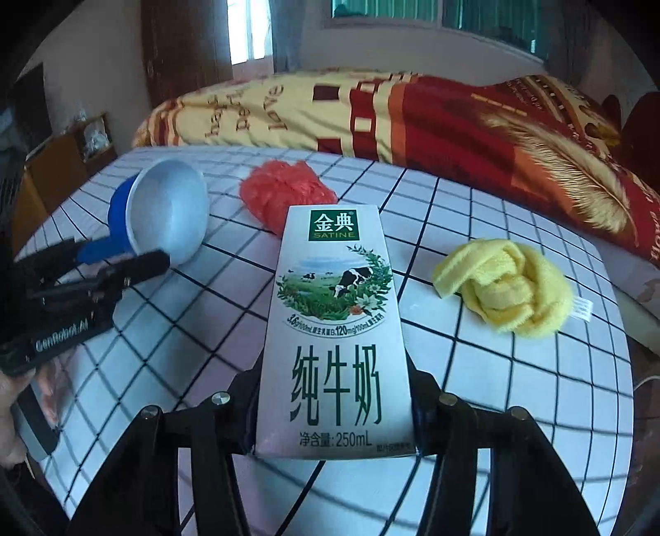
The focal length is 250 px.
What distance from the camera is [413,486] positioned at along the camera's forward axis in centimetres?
9.4

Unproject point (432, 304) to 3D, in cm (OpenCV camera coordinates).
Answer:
(7.0, 1.4, 16.7)

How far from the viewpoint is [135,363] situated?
0.458ft

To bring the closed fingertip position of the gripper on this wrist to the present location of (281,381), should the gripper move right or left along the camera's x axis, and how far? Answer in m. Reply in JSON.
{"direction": "left", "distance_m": 0.018}

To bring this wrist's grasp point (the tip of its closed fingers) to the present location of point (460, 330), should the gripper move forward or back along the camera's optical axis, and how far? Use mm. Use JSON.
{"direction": "forward", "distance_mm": 23}

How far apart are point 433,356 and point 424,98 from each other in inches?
14.60

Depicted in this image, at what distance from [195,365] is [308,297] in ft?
0.335

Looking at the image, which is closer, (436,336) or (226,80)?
(436,336)

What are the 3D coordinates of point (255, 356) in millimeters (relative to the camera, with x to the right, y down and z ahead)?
(-47, 44, 148)

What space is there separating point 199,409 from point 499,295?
16.4cm

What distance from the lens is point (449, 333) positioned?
0.498ft

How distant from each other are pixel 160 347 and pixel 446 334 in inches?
7.87

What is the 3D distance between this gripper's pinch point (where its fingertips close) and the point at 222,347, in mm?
76

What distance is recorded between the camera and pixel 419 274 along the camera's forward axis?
186 mm

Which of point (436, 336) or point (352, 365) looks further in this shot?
point (436, 336)

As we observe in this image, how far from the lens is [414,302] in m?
0.169

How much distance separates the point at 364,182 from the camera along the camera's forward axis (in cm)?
28.3

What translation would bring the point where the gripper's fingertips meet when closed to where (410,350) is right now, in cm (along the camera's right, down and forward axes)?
(4.7, 0.4, 1.7)

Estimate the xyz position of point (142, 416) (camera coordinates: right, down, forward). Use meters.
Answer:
(-0.062, 0.043, 0.057)

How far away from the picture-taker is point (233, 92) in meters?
0.384

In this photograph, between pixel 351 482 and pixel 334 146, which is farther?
pixel 334 146

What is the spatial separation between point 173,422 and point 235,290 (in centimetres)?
12.8

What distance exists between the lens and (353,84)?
1.051 feet

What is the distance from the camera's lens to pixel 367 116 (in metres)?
0.312

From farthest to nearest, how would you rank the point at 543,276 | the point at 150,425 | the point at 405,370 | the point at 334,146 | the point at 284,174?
the point at 334,146
the point at 284,174
the point at 543,276
the point at 405,370
the point at 150,425

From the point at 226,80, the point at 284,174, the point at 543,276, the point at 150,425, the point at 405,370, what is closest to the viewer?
the point at 150,425

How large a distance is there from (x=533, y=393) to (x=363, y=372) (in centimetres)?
13.3
